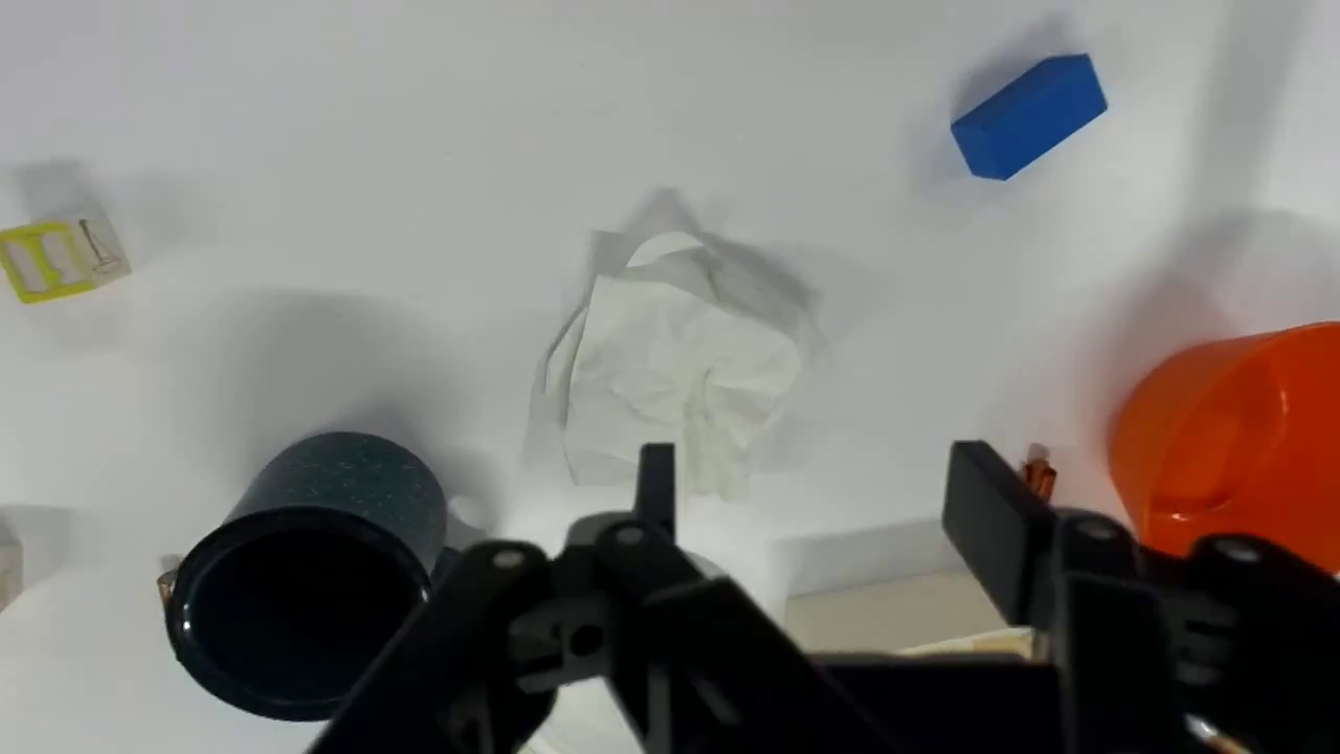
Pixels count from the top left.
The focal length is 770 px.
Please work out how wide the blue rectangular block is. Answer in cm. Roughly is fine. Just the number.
4

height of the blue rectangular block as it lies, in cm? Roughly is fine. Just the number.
3

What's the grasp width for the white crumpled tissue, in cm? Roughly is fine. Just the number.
12

